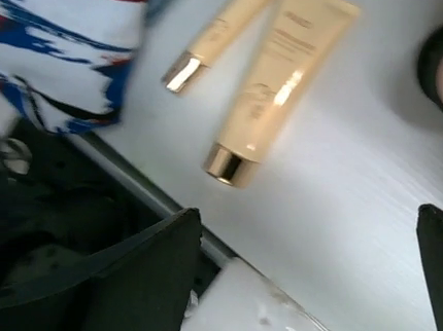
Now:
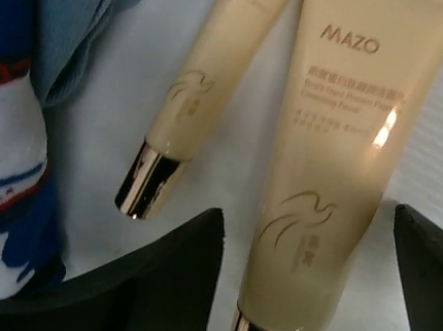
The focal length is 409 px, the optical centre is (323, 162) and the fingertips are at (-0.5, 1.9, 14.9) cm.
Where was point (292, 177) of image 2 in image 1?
[256, 76]
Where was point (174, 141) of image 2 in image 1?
[202, 53]
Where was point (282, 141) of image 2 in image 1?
[256, 61]
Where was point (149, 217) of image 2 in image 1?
[182, 96]
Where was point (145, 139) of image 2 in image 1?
[186, 49]
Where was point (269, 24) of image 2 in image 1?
[262, 5]
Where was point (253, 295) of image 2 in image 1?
[224, 131]
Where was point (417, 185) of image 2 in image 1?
[320, 101]
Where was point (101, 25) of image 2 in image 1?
out of view
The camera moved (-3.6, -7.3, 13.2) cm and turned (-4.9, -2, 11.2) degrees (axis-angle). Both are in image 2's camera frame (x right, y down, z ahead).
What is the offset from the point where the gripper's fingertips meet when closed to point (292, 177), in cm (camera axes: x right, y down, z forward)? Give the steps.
Same point in image 1: (256, 76)
Lens distortion: small
Corrected for the turn = (256, 76) rotated by (4.9, 2, -11.2) degrees = (250, 53)
Disparity in y = 53 − 177 = -124 px
Pixels from centre = 53 − 162 = -109 px
Depth = (focal length × move down − pixels from centre × move ahead) ÷ disparity = (409 × (-7.3) − (-109) × 13.2) ÷ (-124) = (-2985.7 − (-1438.8)) ÷ (-124) = -1546.9 ÷ (-124) = 12.5 cm
Right of the camera = (x − centre x) × depth ÷ focal length = (292 − 323) × 12.5 ÷ 409 = -0.9 cm
Down from the camera = (y − centre y) × depth ÷ focal length = (177 − 162) × 12.5 ÷ 409 = 0.5 cm
From the fingertips = (right, down, depth) − fingertips = (-0.9, 0.5, 12.5) − (-0.5, 1.9, 14.9) = (-0.4, -1.4, -2.4) cm
Between the fingers? no
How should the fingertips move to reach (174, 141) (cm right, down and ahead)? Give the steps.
Same point in image 1: (202, 53)
Lens distortion: small
Corrected for the turn = (202, 53) rotated by (4.9, 2, -11.2) degrees = (192, 41)
Disparity in y = 41 − 141 = -100 px
Pixels from centre = 41 − 162 = -121 px
Depth = (focal length × move down − pixels from centre × move ahead) ÷ disparity = (409 × (-7.3) − (-121) × 13.2) ÷ (-100) = (-2985.7 − (-1597.2)) ÷ (-100) = -1388.5 ÷ (-100) = 13.9 cm
Right of the camera = (x − centre x) × depth ÷ focal length = (174 − 323) × 13.9 ÷ 409 = -5.1 cm
Down from the camera = (y − centre y) × depth ÷ focal length = (141 − 162) × 13.9 ÷ 409 = -0.7 cm
From the fingertips = (right, down, depth) − fingertips = (-5.1, -0.7, 13.9) − (-0.5, 1.9, 14.9) = (-4.6, -2.6, -1.0) cm
Between the fingers? no
